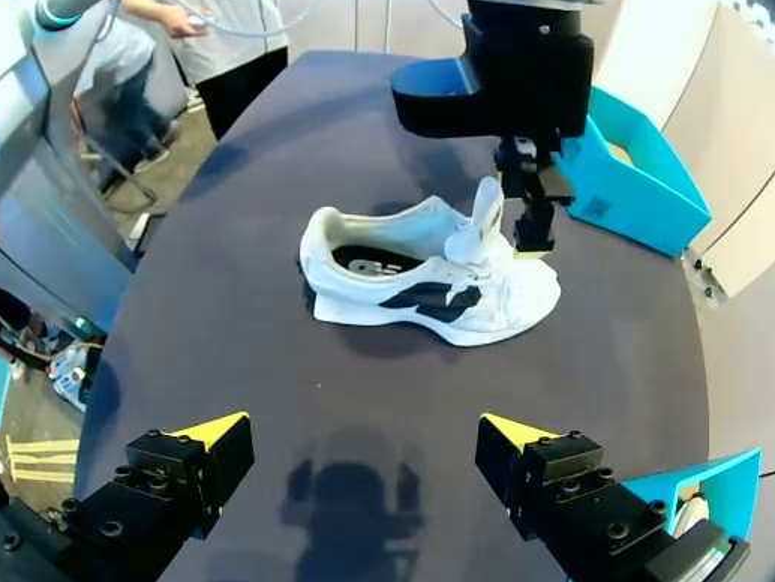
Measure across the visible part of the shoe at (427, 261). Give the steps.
Physical size ≈ 13.9 cm
Endpoints: (417, 205), (441, 337)
Size in the image = sqrt((441 - 417)^2 + (337 - 205)^2) = 134 px
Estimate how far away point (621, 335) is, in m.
0.339
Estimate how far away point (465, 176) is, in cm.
45.8
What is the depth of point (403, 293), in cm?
28.5
